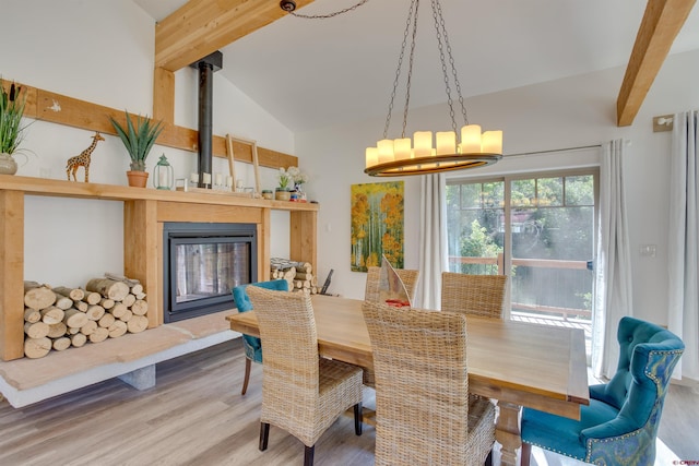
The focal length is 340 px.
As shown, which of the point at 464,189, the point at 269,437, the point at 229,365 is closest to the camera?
the point at 269,437

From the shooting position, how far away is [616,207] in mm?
3037

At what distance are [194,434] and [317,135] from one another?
391 centimetres

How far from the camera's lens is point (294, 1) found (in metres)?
2.33

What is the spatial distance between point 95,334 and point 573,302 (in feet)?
14.1

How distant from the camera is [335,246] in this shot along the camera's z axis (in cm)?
486

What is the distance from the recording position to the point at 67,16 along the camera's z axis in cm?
292

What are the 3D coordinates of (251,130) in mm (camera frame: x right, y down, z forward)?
(-1297, -1363, 4574)

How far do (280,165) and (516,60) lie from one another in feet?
10.3

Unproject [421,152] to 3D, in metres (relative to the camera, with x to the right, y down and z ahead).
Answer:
(0.41, -0.47, 2.00)

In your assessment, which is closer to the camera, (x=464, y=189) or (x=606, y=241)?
(x=606, y=241)

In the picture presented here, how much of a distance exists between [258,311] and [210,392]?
4.67 ft

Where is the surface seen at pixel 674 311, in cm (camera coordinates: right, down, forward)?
(267, 65, 283)

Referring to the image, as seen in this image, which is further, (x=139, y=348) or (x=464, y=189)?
(x=464, y=189)

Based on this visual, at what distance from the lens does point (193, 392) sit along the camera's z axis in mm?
2807

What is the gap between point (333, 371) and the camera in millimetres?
2098

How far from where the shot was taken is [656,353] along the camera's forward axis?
1.34 metres

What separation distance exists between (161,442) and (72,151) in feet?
8.18

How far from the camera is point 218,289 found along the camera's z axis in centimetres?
393

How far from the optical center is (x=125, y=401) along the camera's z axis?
2.66 m

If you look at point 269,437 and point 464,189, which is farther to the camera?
point 464,189

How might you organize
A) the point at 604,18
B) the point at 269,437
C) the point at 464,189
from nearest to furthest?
1. the point at 269,437
2. the point at 604,18
3. the point at 464,189

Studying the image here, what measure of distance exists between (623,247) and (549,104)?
1.49m
